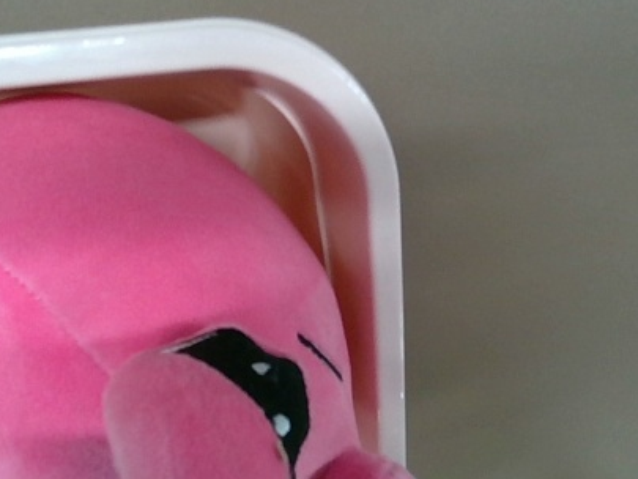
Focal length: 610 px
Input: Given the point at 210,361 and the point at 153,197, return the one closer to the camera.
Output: the point at 210,361
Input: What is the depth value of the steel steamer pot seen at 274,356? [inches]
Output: no steel steamer pot in view
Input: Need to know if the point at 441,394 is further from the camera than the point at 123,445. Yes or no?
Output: yes
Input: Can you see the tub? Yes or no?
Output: yes
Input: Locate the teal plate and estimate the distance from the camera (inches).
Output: not in the image
